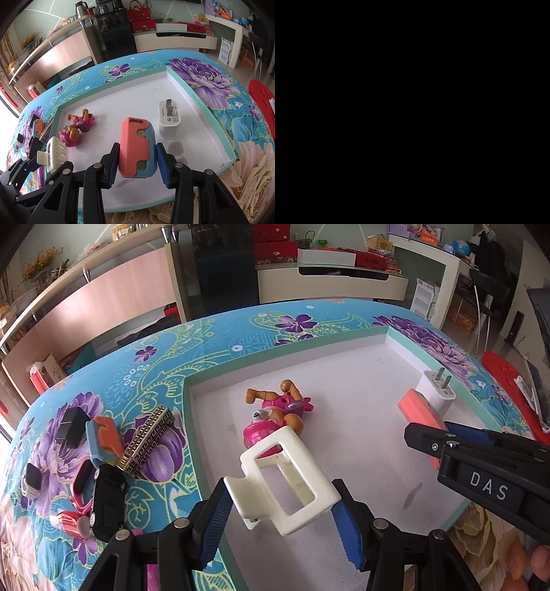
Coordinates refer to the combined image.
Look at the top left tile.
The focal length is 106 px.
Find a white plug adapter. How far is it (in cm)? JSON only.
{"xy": [169, 117], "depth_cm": 12.4}
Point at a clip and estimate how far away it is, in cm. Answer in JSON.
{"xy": [54, 152], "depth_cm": 10.8}
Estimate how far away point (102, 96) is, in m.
0.233
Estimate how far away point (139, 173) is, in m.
0.094
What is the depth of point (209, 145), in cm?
13.0
